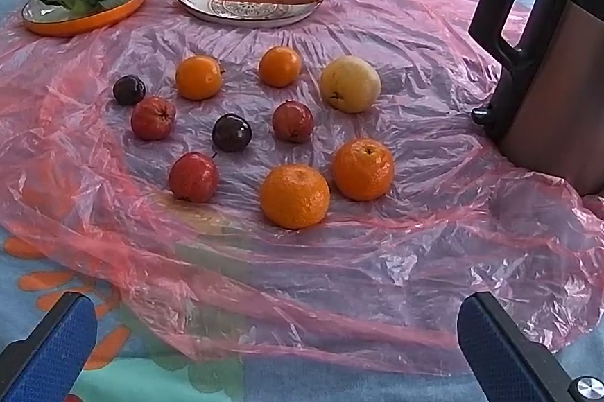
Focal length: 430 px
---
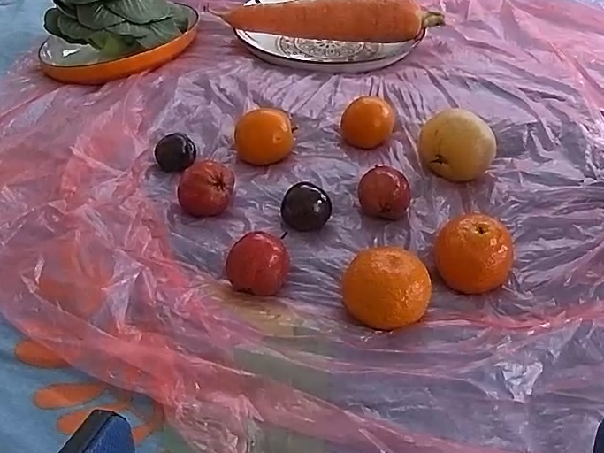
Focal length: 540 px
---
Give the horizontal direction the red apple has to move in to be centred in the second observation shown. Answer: Right
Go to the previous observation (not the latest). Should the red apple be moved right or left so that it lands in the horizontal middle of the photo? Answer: Right
